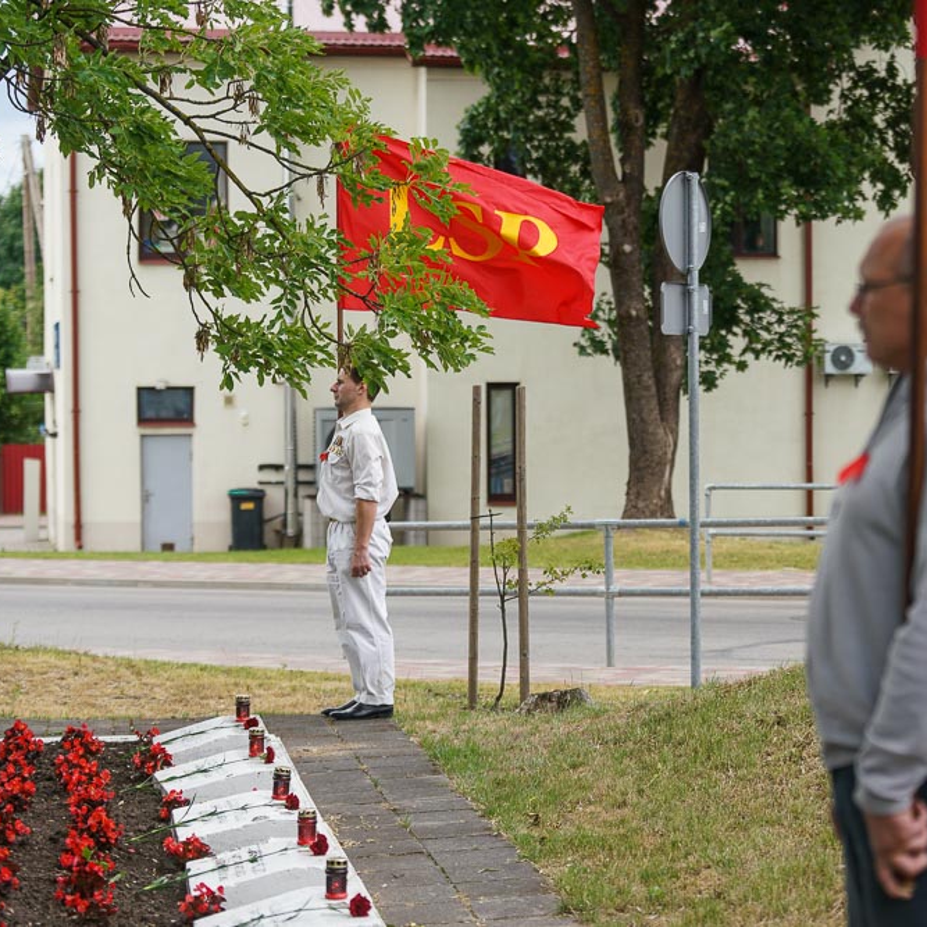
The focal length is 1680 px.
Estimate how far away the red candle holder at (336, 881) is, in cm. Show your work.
Opposite edges: (336, 857), (336, 900)
Actual size ~ 13.8 cm
Size in pixels = 900 - 857 = 43 px
Depth = focal length * actual size / size in pixels = 1680 * 13.8 / 43 = 539.2 cm
